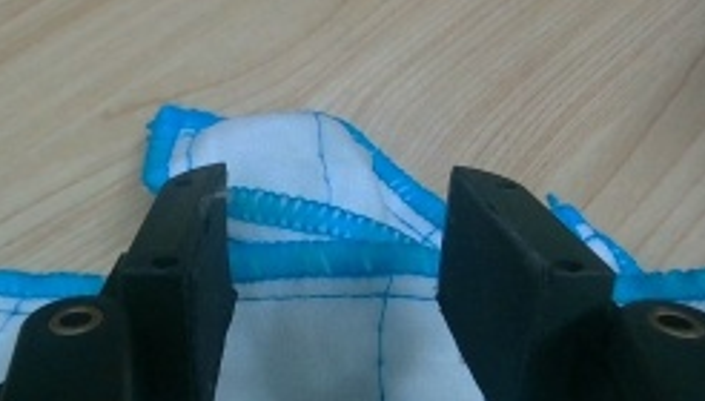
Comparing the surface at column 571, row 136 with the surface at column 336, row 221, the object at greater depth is the surface at column 571, row 136.
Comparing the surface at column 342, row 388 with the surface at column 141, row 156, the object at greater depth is the surface at column 141, row 156.
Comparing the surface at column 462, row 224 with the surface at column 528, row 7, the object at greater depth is the surface at column 528, row 7.
